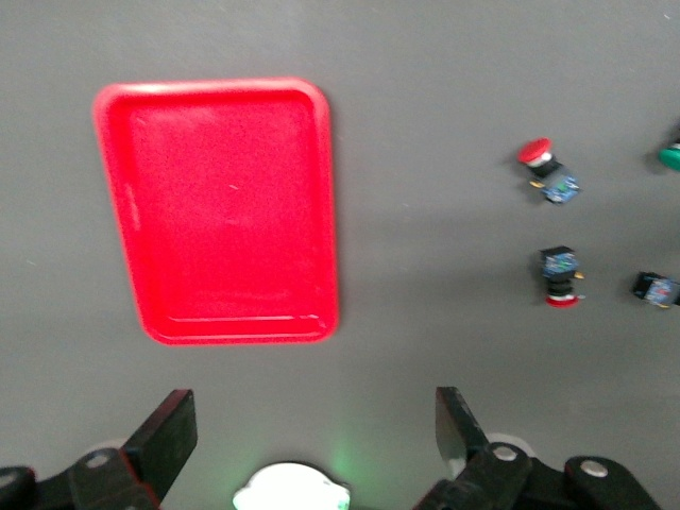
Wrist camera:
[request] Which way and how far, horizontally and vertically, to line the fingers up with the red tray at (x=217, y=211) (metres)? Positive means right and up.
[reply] -0.152, +0.091
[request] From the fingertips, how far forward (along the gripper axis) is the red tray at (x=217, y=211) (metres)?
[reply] 0.371
